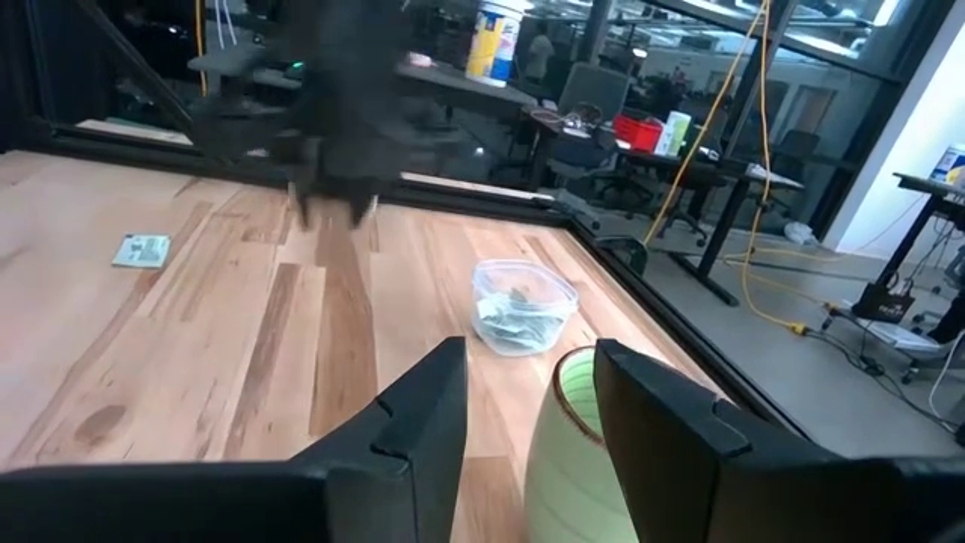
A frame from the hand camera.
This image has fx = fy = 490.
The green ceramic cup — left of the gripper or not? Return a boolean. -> False
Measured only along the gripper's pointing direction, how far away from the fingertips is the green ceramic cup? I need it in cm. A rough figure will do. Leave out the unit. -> 7
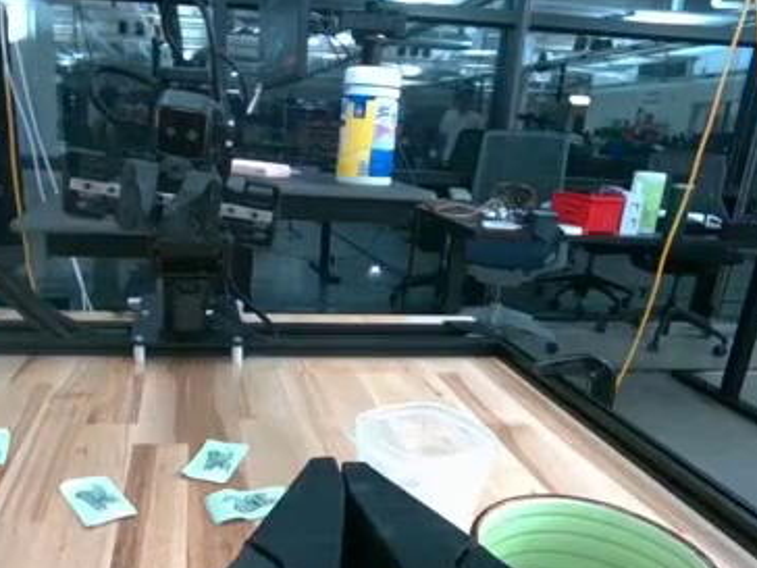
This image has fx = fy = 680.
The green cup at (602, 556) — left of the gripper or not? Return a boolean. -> False
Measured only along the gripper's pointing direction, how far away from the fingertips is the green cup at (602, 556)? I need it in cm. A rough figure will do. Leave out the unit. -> 13
